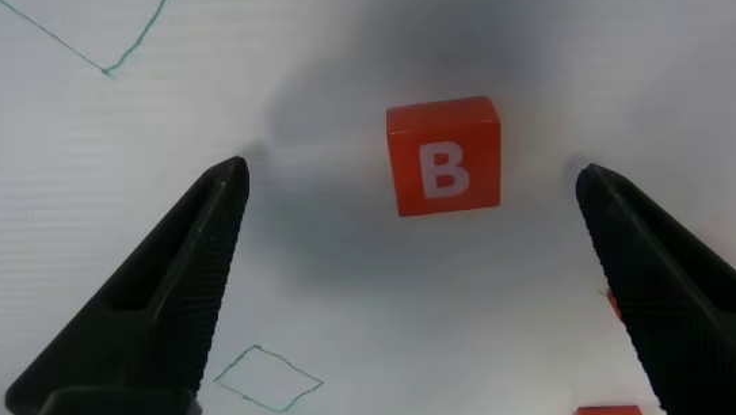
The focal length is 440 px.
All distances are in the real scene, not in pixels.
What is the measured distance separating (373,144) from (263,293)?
7.8 cm

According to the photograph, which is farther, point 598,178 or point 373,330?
point 373,330

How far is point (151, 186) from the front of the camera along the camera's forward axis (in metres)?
0.144

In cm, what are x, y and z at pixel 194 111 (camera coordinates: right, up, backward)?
(-5.1, 2.8, -12.9)

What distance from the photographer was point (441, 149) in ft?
0.379

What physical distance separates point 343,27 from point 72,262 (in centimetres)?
13.4

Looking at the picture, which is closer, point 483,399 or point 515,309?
point 515,309

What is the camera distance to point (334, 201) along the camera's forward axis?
0.147m

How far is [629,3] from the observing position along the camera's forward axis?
0.108 metres

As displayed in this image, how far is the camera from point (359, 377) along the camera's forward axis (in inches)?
8.06

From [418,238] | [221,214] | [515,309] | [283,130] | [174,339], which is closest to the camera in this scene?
[174,339]

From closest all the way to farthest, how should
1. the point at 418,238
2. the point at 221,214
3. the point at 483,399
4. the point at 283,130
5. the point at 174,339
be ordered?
1. the point at 174,339
2. the point at 221,214
3. the point at 283,130
4. the point at 418,238
5. the point at 483,399

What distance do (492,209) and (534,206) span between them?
14 mm

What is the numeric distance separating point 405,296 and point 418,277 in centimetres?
1.1

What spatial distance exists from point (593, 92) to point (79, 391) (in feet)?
0.441

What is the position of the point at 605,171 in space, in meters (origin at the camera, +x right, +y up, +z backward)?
(0.066, 0.010, -0.119)

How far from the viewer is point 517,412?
22.2 centimetres

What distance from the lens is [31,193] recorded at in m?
0.146

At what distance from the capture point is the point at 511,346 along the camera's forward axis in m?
0.191

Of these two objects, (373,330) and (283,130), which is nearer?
(283,130)

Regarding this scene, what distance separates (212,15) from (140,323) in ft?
0.260

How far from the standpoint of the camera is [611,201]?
4.16 inches

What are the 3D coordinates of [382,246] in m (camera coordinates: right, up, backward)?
(0.005, -0.014, -0.158)
